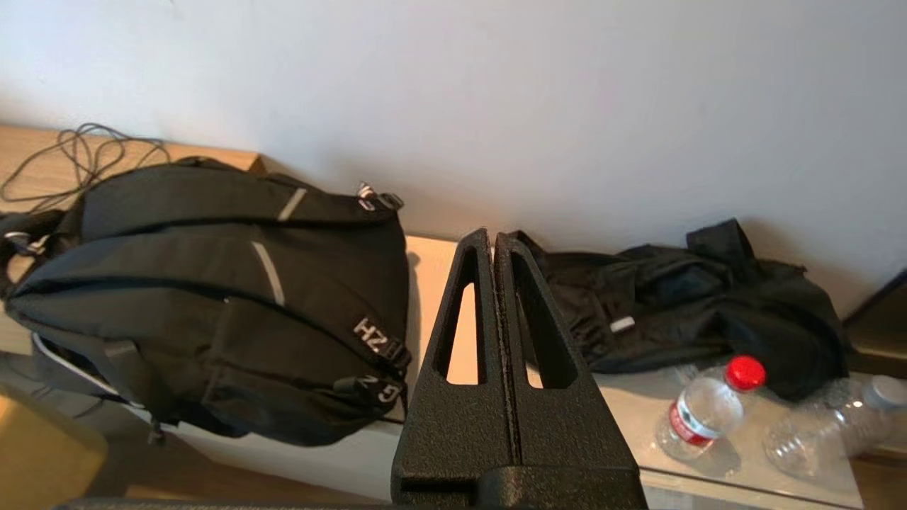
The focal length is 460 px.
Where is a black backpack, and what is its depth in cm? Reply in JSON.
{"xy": [206, 297], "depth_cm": 48.1}
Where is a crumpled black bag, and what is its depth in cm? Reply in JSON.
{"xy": [680, 305], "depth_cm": 61.4}
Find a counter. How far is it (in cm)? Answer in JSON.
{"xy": [432, 258], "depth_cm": 80.4}
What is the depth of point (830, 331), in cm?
57.0
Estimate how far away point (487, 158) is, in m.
0.676
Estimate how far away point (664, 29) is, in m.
0.496
